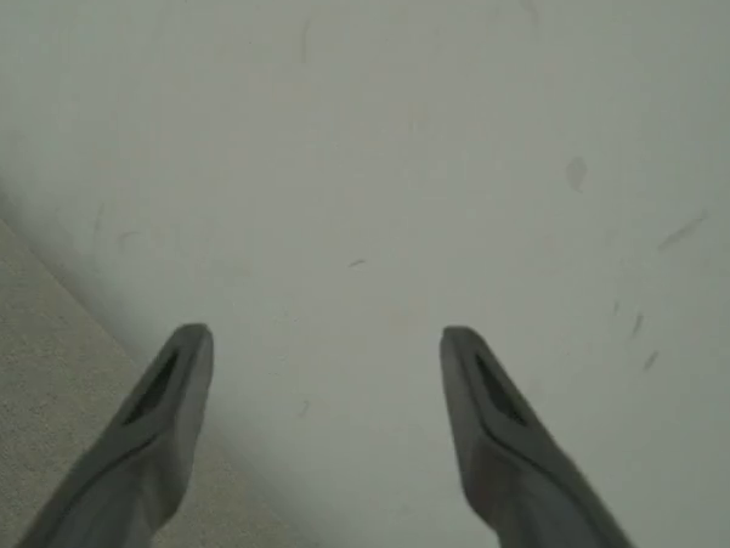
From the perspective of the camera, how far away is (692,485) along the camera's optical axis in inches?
13.45

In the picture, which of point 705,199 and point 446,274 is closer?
point 705,199

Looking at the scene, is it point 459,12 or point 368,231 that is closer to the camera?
point 459,12

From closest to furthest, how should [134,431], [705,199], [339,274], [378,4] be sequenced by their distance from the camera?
[134,431], [705,199], [378,4], [339,274]

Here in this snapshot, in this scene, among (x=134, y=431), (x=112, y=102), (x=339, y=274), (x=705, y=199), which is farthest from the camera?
(x=112, y=102)

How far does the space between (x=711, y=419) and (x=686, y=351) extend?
0.040 m

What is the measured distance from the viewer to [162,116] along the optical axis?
45.7 cm

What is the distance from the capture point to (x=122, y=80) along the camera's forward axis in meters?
0.467

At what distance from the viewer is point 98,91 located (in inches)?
19.04

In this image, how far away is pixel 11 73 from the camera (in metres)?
0.532

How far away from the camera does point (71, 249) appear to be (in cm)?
54.9

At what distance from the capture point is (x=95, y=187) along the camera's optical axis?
1.681 ft

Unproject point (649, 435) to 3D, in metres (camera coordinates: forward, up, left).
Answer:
(0.347, -0.091, -0.160)

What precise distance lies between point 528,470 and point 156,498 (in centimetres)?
4.9

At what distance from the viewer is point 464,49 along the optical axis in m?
0.346

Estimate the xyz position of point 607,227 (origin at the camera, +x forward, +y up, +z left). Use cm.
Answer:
(33.3, 2.5, -13.2)

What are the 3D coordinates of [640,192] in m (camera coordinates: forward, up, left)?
(0.323, 0.043, -0.145)

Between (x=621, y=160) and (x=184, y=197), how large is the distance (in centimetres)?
31.4

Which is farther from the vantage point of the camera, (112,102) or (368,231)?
(112,102)

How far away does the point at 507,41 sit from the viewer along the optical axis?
335mm

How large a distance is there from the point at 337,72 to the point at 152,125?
17.2cm

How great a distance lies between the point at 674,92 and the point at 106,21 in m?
0.411

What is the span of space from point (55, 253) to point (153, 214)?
5.91 inches
